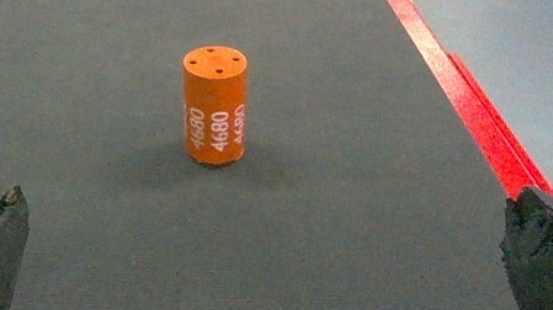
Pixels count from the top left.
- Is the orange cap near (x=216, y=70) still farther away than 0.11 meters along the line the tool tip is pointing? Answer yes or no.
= Yes.
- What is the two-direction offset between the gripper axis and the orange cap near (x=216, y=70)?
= 0.007 meters left and 0.127 meters down.
